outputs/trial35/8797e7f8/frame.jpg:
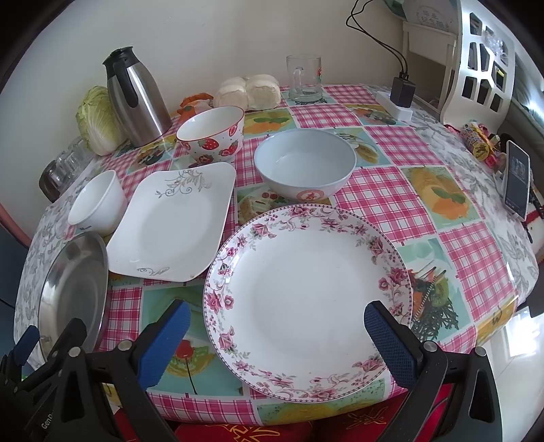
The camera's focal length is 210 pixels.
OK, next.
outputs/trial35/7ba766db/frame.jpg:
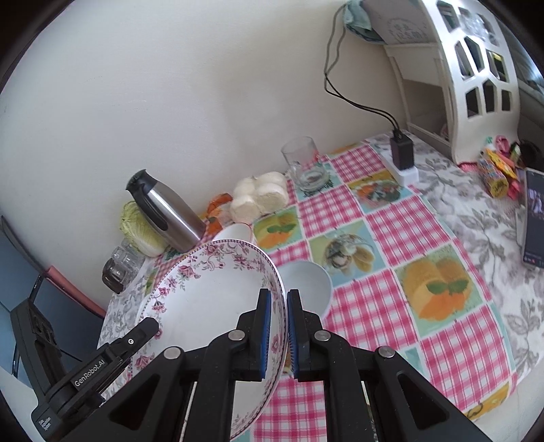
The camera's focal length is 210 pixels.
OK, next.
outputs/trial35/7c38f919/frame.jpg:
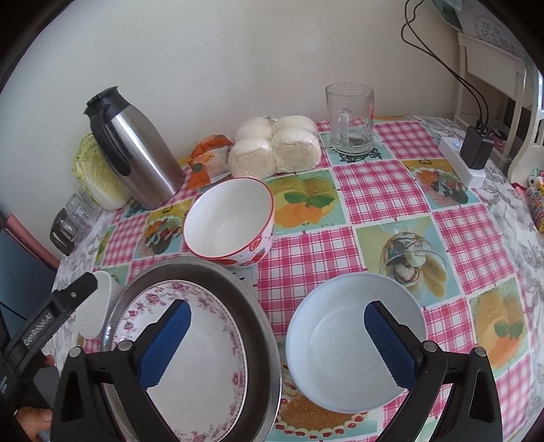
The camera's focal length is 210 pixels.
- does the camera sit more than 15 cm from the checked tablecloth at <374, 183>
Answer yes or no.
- Yes
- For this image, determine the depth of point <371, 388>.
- Somewhere near 12.5 cm.
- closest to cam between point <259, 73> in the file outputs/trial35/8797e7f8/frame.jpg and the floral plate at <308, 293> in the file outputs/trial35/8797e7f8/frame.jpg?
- The floral plate at <308, 293> in the file outputs/trial35/8797e7f8/frame.jpg, by the look of it.
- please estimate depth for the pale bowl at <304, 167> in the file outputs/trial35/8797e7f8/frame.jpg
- The depth is 24.3 cm.
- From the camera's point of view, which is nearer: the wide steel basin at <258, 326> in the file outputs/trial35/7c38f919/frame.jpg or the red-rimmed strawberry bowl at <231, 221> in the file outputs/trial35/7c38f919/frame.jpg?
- The wide steel basin, it seems.
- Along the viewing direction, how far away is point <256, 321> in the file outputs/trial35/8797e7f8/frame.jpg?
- Somewhere near 17.5 cm.
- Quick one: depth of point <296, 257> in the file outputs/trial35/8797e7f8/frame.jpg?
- It's 20.5 cm away.
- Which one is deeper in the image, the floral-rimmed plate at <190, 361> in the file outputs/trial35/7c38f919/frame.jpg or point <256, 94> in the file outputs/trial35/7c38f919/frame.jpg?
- Point <256, 94> in the file outputs/trial35/7c38f919/frame.jpg is more distant.
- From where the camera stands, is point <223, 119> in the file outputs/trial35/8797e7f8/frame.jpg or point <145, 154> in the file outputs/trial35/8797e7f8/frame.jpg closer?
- The nearer one is point <223, 119> in the file outputs/trial35/8797e7f8/frame.jpg.
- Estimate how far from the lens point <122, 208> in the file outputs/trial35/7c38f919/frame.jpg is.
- Point <122, 208> in the file outputs/trial35/7c38f919/frame.jpg sits about 44.1 cm away.
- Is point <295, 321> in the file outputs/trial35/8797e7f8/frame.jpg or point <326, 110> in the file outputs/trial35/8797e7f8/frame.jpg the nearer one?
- Point <295, 321> in the file outputs/trial35/8797e7f8/frame.jpg, by the look of it.
